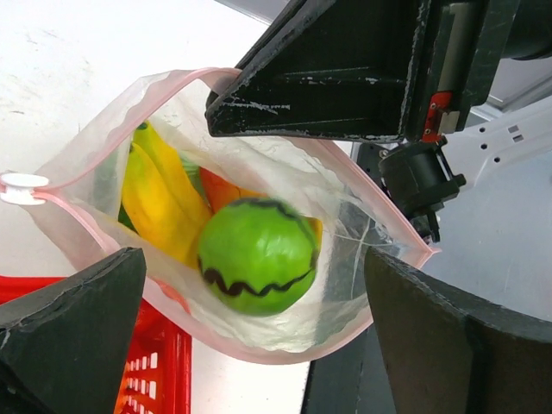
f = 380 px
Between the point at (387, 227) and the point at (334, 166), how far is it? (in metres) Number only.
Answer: 0.052
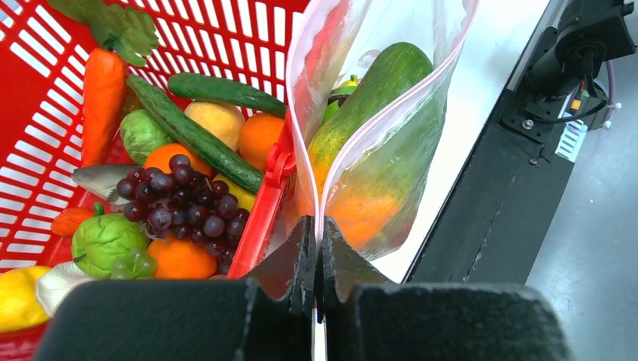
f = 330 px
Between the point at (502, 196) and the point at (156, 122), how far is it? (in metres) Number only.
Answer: 0.450
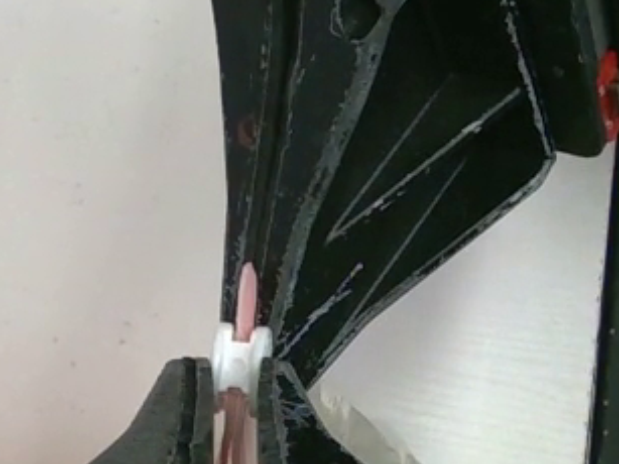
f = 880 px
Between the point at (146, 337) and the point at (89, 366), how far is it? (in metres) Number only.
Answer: 0.033
